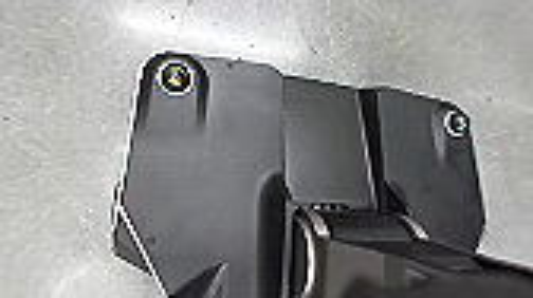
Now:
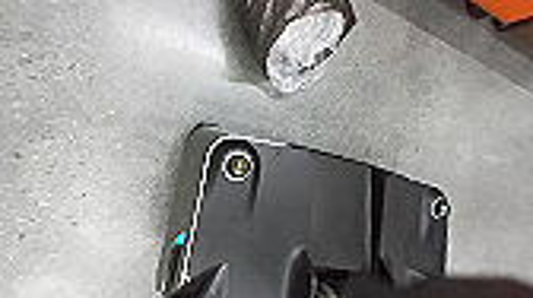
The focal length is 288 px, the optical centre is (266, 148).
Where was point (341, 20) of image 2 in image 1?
out of view
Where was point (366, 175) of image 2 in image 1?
[354, 100]
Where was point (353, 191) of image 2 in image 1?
[341, 115]
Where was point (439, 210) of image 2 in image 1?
[456, 125]
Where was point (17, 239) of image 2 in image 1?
out of view
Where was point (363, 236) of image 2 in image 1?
[361, 164]
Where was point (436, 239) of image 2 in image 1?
[460, 159]
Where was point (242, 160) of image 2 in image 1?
[179, 68]
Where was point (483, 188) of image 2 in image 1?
[525, 132]
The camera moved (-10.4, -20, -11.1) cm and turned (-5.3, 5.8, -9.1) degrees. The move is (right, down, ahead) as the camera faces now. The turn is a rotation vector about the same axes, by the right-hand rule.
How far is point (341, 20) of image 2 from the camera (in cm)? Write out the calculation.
In image 1: out of view, so can't triangulate
Estimated depth ≈ 72.4 cm
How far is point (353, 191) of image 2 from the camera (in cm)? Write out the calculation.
In image 1: (341, 115)
Lens distortion: small
Corrected for the turn = (341, 115) rotated by (5.3, -5.8, 9.1) degrees = (318, 99)
Disparity in y = 99 - 191 = -92 px
Pixels from centre = 99 - 148 = -49 px
Depth = (focal length × move down - pixels from centre × move ahead) / disparity = (288 × (-20) - (-49) × (-11.1)) / (-92) = (-5760 - 543.9) / (-92) = -6303.9 / (-92) = 68.5 cm
